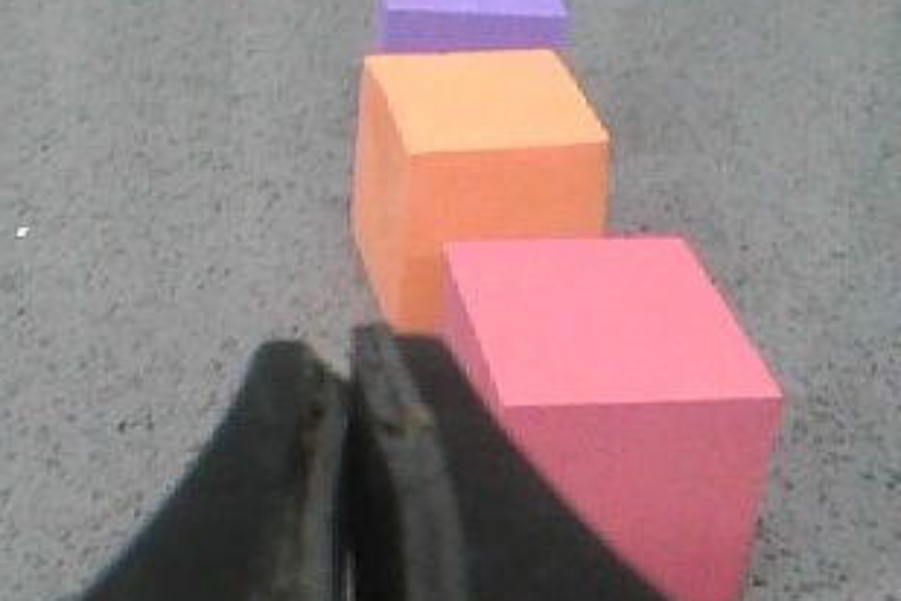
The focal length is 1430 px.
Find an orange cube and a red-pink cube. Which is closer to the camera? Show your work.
Orange cube: at (479, 144), depth ≈ 38.0 cm
Red-pink cube: at (605, 348), depth ≈ 30.5 cm
Comparison: 30.5 < 38.0
Answer: red-pink cube
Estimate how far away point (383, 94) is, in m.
0.404
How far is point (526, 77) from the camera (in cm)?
41.9
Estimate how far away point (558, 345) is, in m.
0.304
